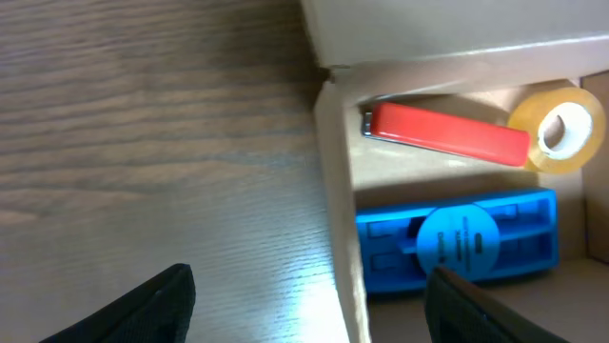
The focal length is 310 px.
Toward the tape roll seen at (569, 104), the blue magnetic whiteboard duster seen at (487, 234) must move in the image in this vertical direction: up.
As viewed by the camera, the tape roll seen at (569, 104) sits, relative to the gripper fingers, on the right.
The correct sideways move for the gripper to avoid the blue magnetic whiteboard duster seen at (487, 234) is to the left.
